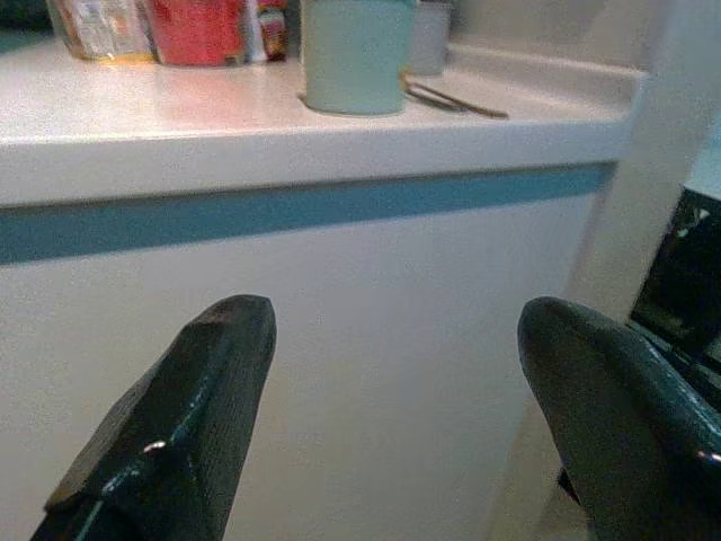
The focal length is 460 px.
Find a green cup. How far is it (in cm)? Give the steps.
Position in the image: (355, 58)
Edges: (303, 58), (407, 58)
Span in pixels = 407 - 303 = 104 px
Real span: about 7.9 cm
Distance = focal length * real span / span in pixels = 460 * 7.9 / 104 = 34.9 cm
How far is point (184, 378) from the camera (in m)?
0.066
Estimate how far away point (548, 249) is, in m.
0.454
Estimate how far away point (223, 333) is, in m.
0.077
